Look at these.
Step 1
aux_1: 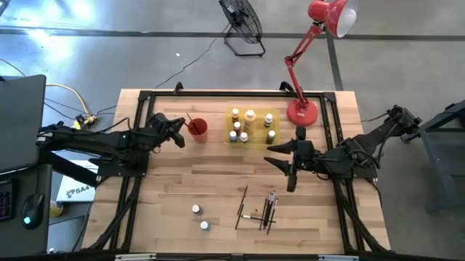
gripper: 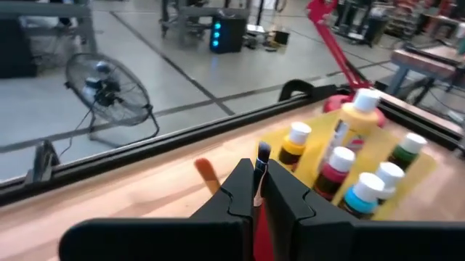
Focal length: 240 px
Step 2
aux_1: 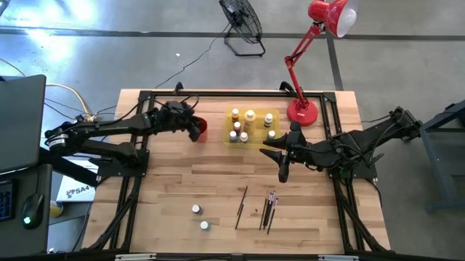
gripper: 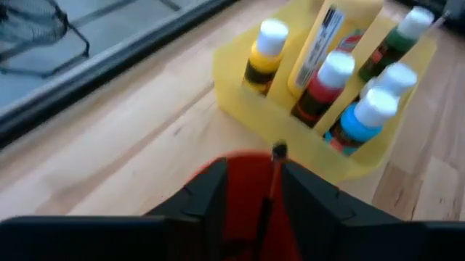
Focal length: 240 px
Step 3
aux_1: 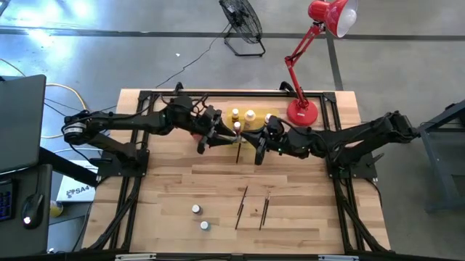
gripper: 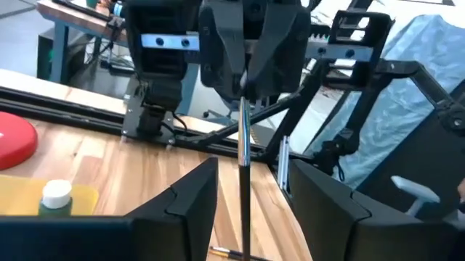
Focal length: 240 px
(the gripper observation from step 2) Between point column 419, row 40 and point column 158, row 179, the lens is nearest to point column 158, row 179.
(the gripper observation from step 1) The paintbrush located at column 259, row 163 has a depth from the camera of 3.8 inches.
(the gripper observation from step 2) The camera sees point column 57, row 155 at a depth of 9.0 inches.
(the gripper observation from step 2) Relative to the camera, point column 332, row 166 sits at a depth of 8.4 inches.
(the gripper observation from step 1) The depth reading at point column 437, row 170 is 18.7 inches.
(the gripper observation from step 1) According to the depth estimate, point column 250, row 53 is 143.2 inches from the camera.
